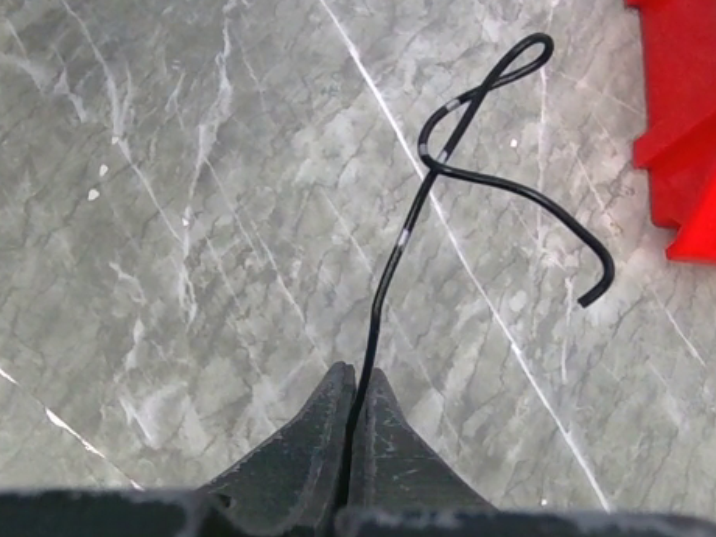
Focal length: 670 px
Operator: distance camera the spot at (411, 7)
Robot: 31.5 centimetres
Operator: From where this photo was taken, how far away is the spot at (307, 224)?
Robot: 27.6 centimetres
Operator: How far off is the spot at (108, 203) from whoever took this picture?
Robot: 26.3 centimetres
